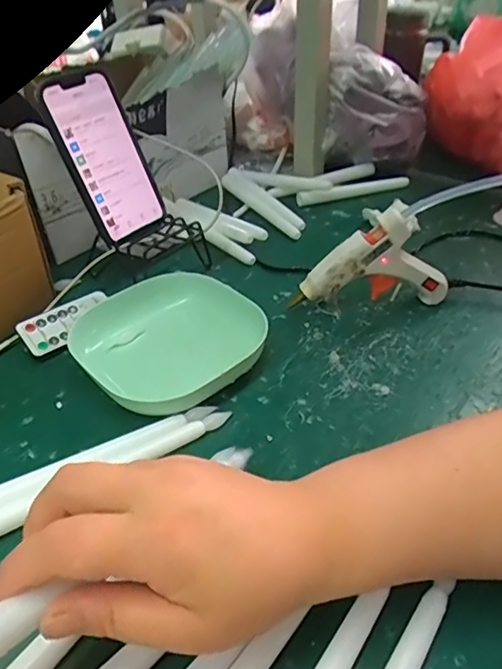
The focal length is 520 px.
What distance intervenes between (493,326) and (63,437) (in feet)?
1.214

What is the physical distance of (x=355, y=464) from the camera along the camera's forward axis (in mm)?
252

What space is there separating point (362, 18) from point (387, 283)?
1.546 feet

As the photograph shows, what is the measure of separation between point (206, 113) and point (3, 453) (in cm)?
46.6

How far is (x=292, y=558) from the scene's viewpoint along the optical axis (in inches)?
8.60

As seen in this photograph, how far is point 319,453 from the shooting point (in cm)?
35.7

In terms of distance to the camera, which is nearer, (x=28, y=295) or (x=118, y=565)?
(x=118, y=565)

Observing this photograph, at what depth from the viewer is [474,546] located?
25.0 centimetres

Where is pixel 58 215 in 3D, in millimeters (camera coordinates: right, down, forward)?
(-202, -125, 544)

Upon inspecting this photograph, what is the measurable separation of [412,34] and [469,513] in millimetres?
817

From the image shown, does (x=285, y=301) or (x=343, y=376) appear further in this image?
(x=285, y=301)

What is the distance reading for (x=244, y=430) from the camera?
14.84 inches

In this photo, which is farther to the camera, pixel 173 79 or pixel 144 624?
pixel 173 79

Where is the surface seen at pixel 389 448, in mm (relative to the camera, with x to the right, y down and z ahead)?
(72, 59, 269)

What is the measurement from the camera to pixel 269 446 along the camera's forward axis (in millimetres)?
364

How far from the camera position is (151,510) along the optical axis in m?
0.200

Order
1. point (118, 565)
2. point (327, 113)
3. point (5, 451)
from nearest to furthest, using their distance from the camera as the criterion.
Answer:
point (118, 565), point (5, 451), point (327, 113)

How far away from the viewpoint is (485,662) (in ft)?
0.845

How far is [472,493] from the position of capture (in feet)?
0.795

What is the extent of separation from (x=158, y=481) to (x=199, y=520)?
0.024 meters

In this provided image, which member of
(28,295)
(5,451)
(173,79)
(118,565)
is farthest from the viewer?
(173,79)

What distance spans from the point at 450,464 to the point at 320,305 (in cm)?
25.4

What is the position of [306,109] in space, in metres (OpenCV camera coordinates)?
(0.068, -0.278, 0.639)
